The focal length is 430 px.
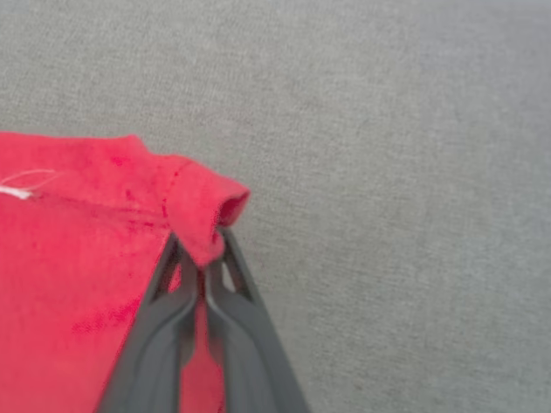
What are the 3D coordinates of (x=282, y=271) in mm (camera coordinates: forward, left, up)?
(239, -3, -36)

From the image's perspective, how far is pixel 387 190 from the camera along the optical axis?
0.860ft

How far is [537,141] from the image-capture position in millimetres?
289

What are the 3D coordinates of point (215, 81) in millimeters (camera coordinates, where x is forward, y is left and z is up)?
(274, 39, 81)

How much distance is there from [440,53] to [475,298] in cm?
16.0

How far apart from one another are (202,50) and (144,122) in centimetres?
6.6

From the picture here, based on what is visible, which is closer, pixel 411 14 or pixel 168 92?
pixel 168 92

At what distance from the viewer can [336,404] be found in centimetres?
22.5

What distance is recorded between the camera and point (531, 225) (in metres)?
0.268

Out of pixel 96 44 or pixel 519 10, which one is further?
pixel 519 10

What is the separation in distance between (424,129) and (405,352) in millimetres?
133

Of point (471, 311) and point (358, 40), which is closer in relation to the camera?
point (471, 311)

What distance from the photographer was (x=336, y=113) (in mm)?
276

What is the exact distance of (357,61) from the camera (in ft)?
0.962

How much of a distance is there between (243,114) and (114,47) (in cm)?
10.2

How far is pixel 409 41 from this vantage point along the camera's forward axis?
0.306 meters

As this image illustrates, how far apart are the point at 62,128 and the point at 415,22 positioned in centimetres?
24.9

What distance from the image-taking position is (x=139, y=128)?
0.256 metres

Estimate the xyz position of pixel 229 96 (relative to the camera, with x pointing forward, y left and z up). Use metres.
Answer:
(0.271, 0.030, 0.070)

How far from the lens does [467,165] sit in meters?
0.275

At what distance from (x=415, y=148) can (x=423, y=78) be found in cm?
5.3
